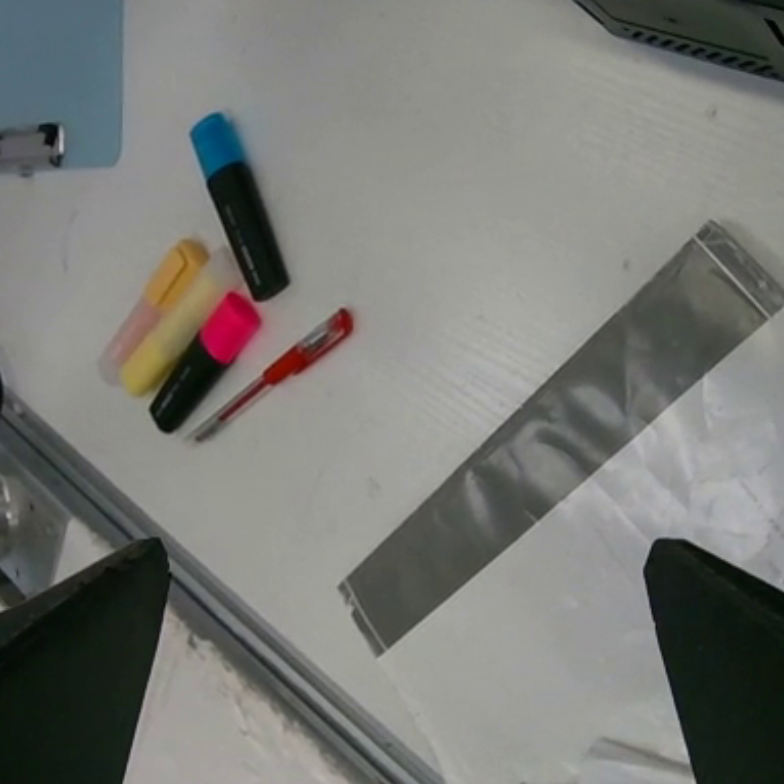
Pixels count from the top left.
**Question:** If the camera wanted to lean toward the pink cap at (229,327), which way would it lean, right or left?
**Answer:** left

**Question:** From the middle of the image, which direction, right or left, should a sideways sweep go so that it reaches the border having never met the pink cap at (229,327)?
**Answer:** right

